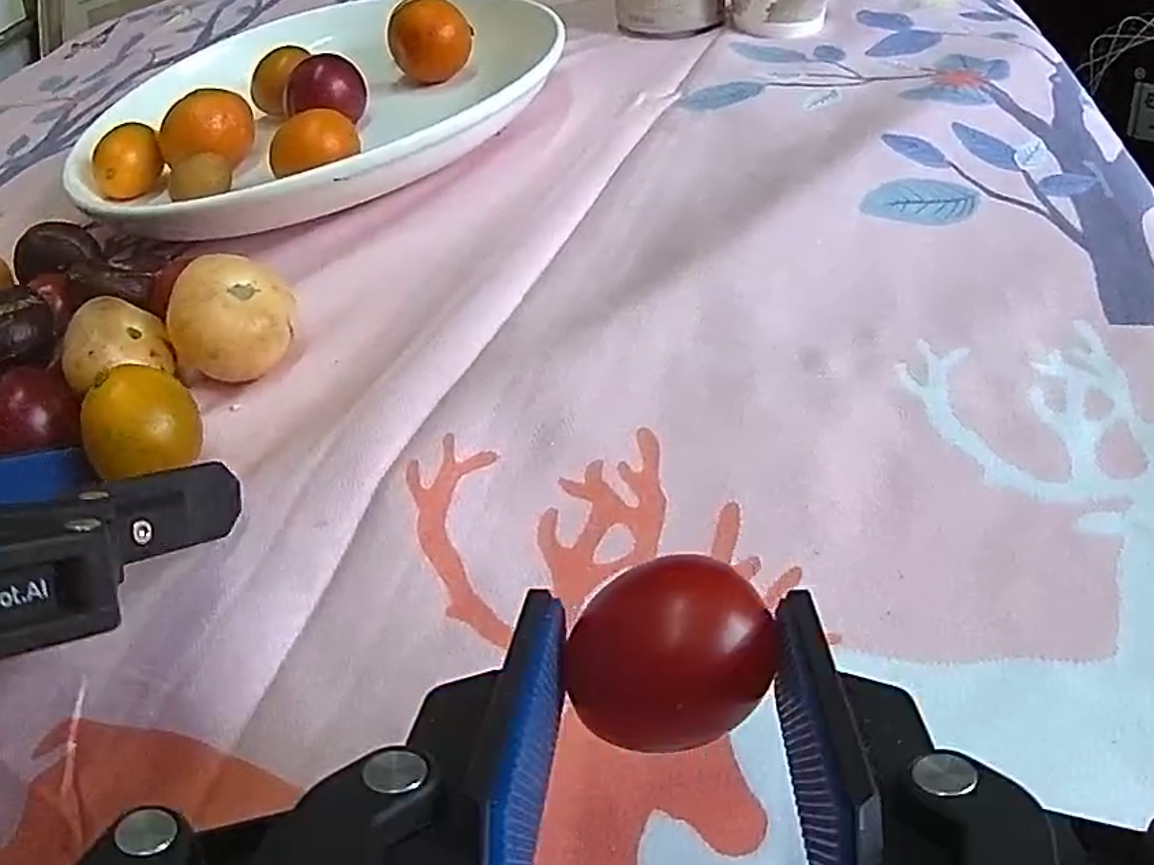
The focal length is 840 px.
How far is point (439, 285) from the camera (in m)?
0.277
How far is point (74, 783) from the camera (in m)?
0.141
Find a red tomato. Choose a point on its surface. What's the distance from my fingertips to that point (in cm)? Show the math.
Where the fingertips would meet: pixel (676, 635), depth ≈ 12.9 cm
Red tomato: pixel (673, 651), depth ≈ 10.7 cm
Ahead = object depth − fingertip depth = 10.7 − 12.9 = -2.2 cm
Right of the fingertips ≈ -0.1 cm
Down from the fingertips ≈ -0.4 cm
Total distance = √(ahead² + right² + down²) = √((-2.2)² + (-0.1)² + (-0.4)²) = 2.2 cm
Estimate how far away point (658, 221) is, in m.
0.294
